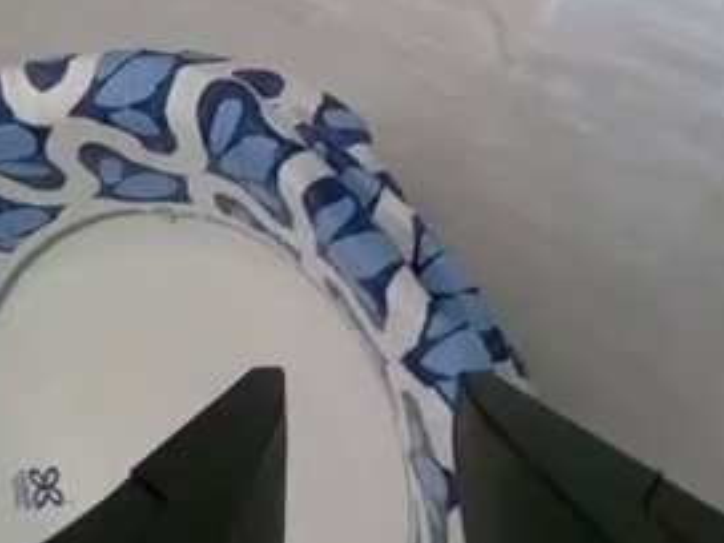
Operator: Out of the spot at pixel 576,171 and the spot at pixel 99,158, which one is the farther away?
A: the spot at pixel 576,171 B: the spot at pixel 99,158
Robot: A
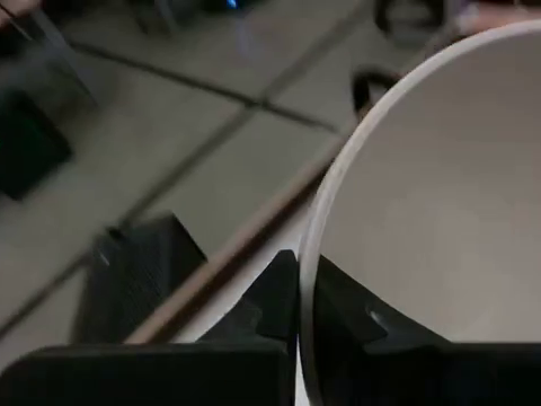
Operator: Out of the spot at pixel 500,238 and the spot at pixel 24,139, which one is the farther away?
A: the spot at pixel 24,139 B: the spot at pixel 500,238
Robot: A
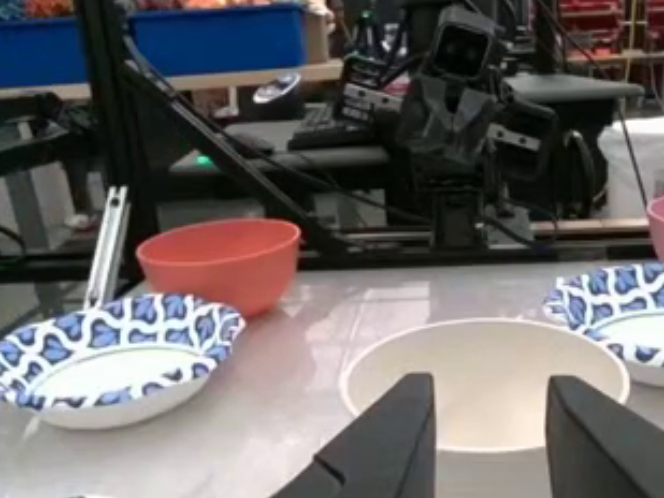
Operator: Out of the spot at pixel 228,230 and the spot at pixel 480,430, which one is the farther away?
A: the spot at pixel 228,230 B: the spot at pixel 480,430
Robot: A
